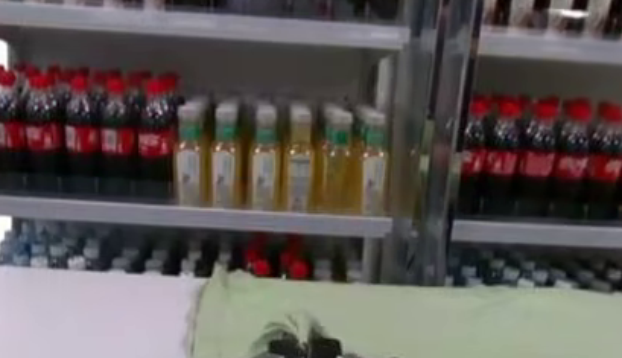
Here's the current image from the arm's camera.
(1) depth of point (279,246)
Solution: About 45.1 inches
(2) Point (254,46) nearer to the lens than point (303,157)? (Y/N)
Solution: N
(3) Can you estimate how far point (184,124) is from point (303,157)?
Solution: About 9.3 inches
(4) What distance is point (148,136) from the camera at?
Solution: About 37.5 inches
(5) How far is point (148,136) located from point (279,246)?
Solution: About 15.2 inches
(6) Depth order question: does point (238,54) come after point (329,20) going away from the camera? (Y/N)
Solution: Y
